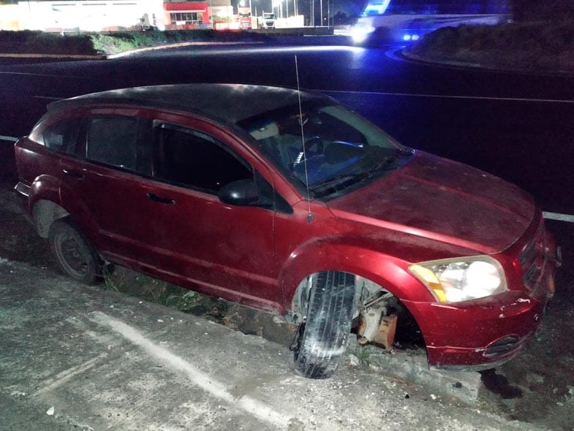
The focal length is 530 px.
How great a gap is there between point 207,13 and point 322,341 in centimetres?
6734

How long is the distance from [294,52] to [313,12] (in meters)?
52.6

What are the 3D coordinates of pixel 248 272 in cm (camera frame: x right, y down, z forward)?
(-25, 37, 344)

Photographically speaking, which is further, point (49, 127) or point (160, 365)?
point (49, 127)

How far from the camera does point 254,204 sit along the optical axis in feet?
10.5

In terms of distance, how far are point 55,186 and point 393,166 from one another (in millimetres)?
2711

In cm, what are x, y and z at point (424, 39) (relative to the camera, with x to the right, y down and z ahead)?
(546, -699, 2100)

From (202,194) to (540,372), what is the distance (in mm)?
2389

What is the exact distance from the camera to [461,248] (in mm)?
2818

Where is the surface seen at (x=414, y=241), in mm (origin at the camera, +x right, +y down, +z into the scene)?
(696, 141, 2873)

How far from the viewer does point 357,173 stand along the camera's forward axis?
3570 millimetres

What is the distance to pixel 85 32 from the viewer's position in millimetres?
33072

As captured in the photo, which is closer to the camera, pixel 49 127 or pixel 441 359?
pixel 441 359

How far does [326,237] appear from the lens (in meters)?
3.03

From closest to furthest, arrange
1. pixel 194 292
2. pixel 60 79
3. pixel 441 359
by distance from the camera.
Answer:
1. pixel 441 359
2. pixel 194 292
3. pixel 60 79

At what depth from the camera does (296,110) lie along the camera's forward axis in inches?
151

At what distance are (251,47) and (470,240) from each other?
29.5 m

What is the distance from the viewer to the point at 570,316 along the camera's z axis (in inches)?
148

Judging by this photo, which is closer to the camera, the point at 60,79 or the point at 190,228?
the point at 190,228

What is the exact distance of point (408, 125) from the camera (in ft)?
30.5

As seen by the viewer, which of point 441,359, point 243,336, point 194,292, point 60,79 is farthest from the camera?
point 60,79

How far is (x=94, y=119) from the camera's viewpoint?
163 inches

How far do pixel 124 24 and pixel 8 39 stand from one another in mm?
18662
